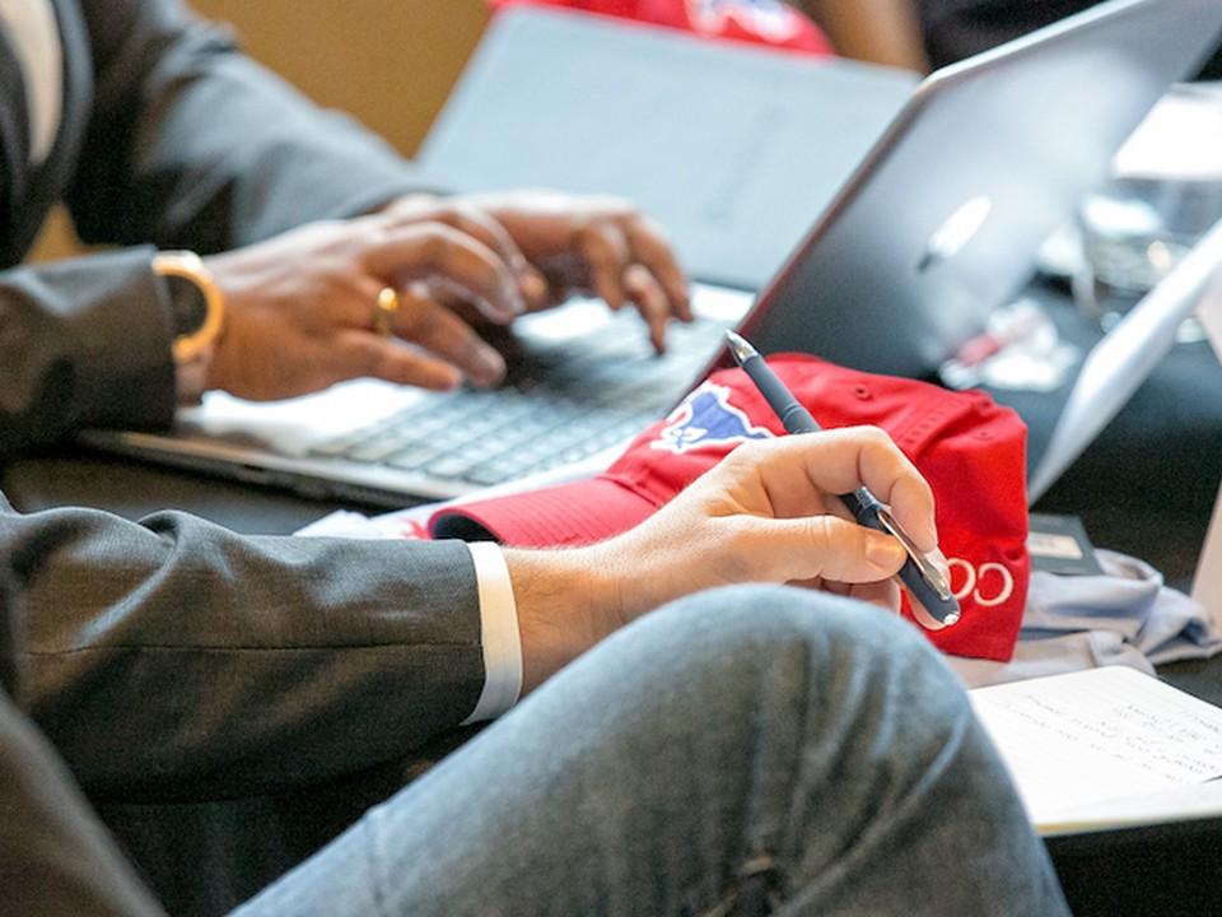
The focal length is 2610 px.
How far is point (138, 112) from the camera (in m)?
1.620
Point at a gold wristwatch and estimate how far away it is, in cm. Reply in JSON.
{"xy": [191, 319], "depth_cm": 130.6}
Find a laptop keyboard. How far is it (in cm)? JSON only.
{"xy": [539, 405], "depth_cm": 130.1}
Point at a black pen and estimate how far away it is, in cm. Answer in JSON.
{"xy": [861, 499], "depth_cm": 97.6}
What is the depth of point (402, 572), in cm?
98.3
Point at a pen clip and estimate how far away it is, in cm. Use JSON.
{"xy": [917, 555], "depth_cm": 95.6}
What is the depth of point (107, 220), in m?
1.661
